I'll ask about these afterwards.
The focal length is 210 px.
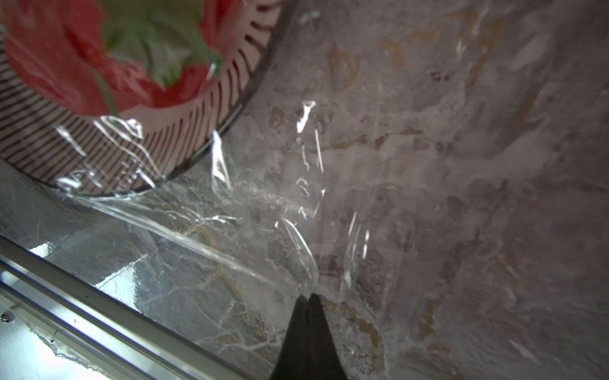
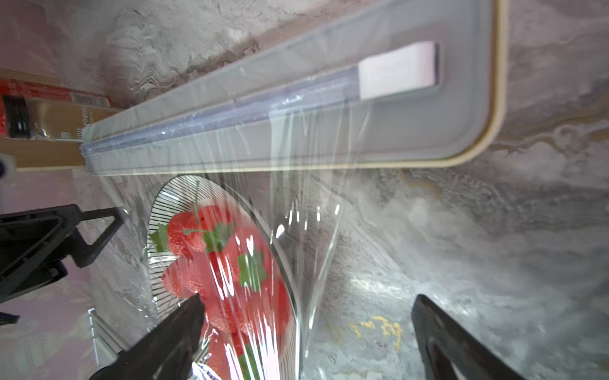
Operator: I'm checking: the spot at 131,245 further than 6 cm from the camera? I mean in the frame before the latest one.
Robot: Yes.
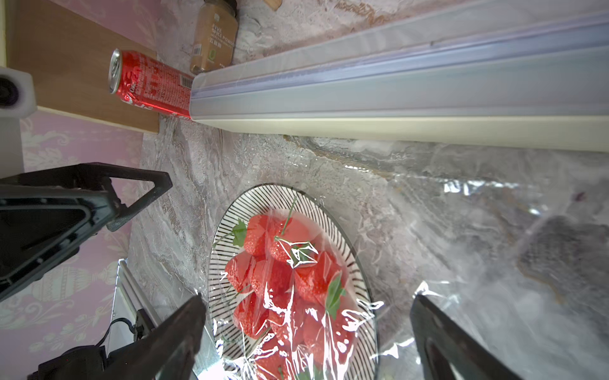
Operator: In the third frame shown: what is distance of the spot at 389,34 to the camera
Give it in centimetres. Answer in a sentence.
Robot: The estimated depth of the spot at 389,34 from the camera is 11.8 cm.
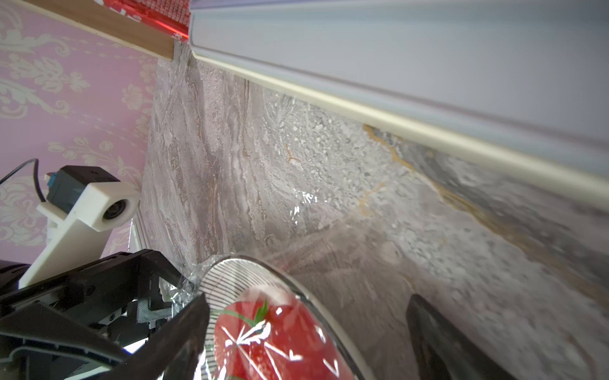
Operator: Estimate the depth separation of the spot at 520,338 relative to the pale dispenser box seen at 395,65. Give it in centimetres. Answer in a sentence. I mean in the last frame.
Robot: Seen from the camera, the spot at 520,338 lies further off than the pale dispenser box seen at 395,65 by about 2.8 cm.
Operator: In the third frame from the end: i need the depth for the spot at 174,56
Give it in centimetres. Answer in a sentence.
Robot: The camera is separated from the spot at 174,56 by 23.3 cm.
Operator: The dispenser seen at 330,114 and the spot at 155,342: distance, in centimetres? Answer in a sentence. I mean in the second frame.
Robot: The dispenser seen at 330,114 and the spot at 155,342 are 9.4 cm apart.
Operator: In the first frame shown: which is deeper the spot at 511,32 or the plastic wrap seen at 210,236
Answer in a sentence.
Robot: Of the spot at 511,32 and the plastic wrap seen at 210,236, the more distant from the viewpoint is the plastic wrap seen at 210,236.
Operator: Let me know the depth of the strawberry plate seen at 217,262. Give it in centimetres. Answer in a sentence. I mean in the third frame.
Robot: The photo places the strawberry plate seen at 217,262 at a depth of 25.7 cm.
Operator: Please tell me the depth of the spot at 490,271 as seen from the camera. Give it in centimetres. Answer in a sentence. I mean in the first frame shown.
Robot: From the lens, the spot at 490,271 is about 9.0 cm away.
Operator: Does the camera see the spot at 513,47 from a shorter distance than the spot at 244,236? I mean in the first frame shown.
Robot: Yes.
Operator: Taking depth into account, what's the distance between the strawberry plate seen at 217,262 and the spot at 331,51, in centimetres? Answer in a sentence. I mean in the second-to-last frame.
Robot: The Euclidean distance from the strawberry plate seen at 217,262 to the spot at 331,51 measures 23.9 cm.
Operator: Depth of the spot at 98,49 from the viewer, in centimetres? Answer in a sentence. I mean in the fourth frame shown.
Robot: From where the picture was taken, the spot at 98,49 is about 41.4 cm away.
